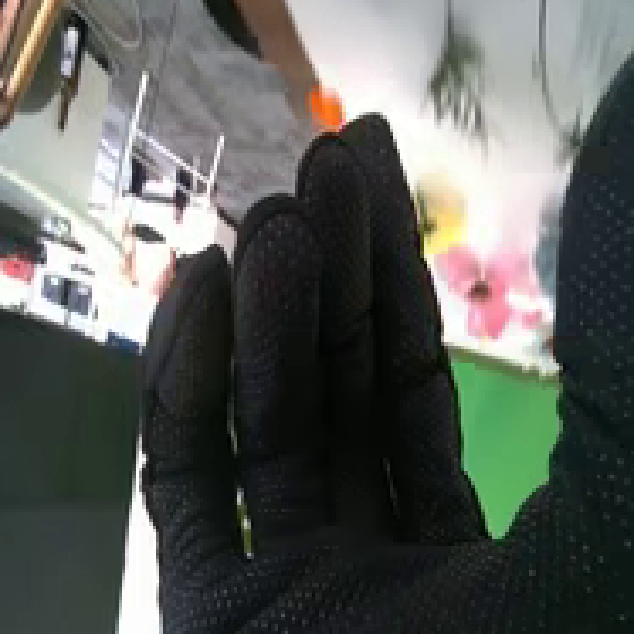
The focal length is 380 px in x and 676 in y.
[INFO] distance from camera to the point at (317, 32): 15.9 cm
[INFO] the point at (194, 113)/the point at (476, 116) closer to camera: the point at (476, 116)
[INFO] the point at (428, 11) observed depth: 13.4 cm
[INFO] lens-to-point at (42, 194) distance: 50.3 cm
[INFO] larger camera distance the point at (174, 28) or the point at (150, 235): the point at (150, 235)
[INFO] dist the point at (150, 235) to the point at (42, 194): 181.3 cm
